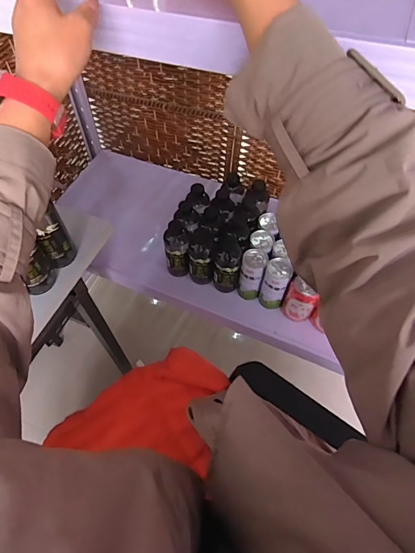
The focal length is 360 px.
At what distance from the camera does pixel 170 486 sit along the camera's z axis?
0.245 metres

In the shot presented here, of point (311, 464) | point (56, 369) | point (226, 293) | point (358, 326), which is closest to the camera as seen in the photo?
point (311, 464)

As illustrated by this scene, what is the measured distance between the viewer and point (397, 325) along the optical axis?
225mm

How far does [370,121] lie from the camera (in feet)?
0.800

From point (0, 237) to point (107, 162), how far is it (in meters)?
0.915

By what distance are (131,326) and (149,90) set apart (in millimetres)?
894

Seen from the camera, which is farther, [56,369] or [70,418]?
[56,369]

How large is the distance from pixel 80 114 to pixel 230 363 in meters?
1.057

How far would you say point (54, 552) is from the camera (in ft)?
0.519

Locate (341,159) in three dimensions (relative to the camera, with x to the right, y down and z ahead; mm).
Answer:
(92, -83, 252)

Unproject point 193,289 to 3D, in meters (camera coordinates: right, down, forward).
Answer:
(-0.041, 0.028, 0.895)

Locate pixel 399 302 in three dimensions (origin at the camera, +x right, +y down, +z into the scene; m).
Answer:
(0.114, 0.014, 0.228)

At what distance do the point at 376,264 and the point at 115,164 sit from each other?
0.992 m

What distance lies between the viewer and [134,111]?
1.041 meters

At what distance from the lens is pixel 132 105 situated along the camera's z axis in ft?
3.358

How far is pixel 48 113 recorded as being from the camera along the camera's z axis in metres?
0.271

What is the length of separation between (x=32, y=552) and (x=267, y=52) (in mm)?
320

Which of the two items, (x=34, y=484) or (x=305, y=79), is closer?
(x=34, y=484)

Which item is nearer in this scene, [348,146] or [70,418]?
[348,146]

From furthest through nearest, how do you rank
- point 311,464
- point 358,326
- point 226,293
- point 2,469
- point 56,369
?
point 56,369 → point 226,293 → point 358,326 → point 311,464 → point 2,469

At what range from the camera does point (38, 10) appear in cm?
26.2

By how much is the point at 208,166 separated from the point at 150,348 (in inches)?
31.03

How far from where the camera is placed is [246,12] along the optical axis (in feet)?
0.858
